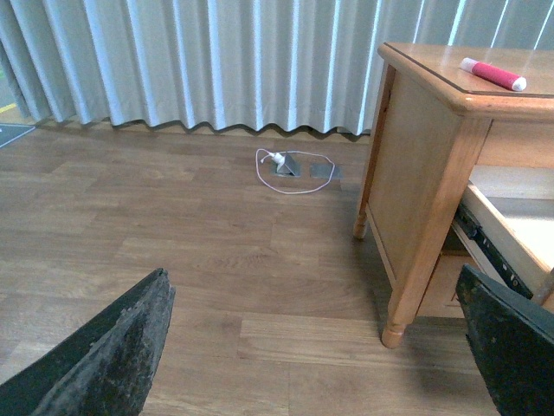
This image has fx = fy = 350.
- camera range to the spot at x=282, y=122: 158.9 cm
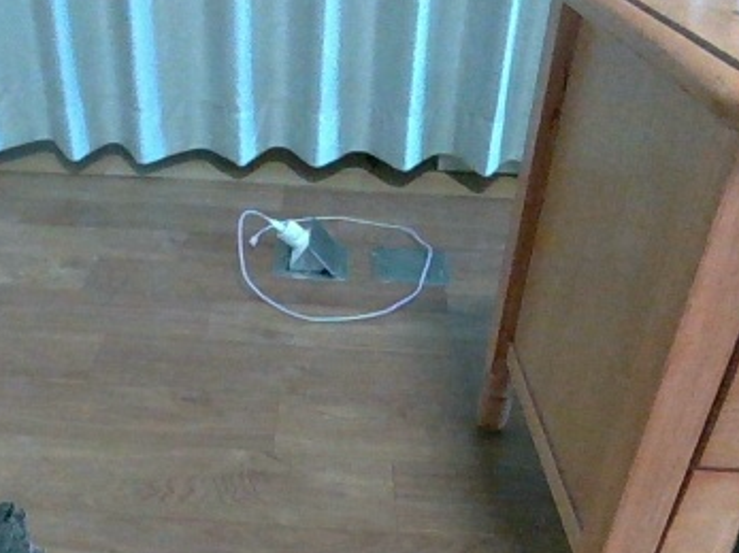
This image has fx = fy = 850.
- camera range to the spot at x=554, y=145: 80.3 cm
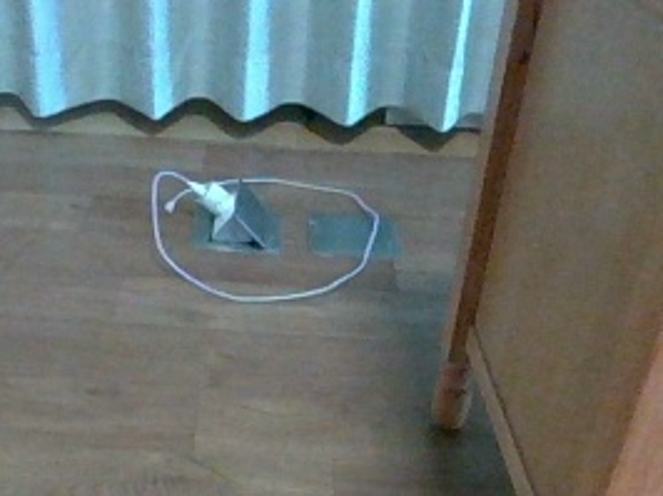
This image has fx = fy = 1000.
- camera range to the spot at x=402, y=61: 165.1 cm
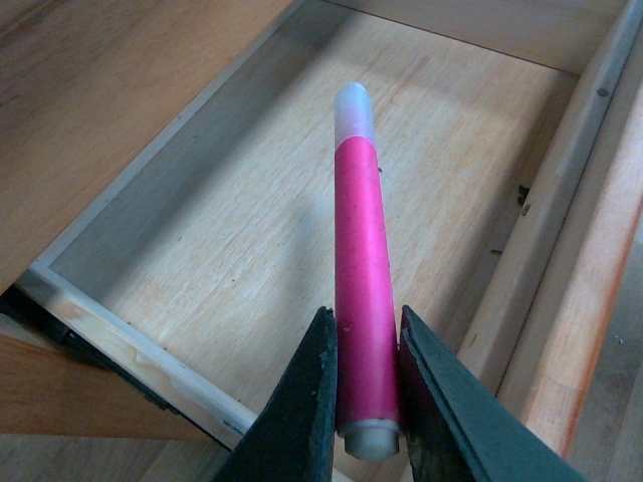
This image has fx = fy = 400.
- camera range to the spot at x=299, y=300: 24.9 cm
